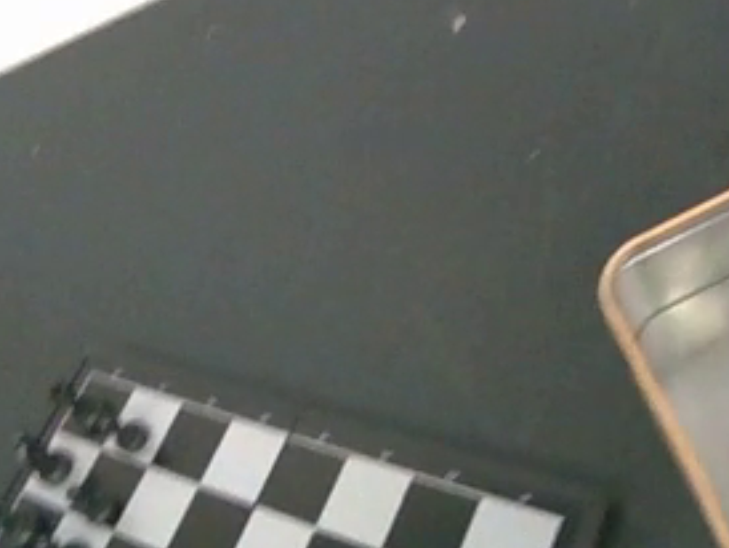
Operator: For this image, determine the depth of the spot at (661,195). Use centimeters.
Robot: approx. 44.6 centimeters
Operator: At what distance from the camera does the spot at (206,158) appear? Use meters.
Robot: approx. 0.594 meters
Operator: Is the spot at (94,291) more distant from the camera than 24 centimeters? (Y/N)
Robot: Y
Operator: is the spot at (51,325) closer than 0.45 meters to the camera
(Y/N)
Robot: N
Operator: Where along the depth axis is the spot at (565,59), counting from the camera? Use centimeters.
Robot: approx. 51.1 centimeters
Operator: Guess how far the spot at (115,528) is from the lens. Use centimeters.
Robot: approx. 46.2 centimeters
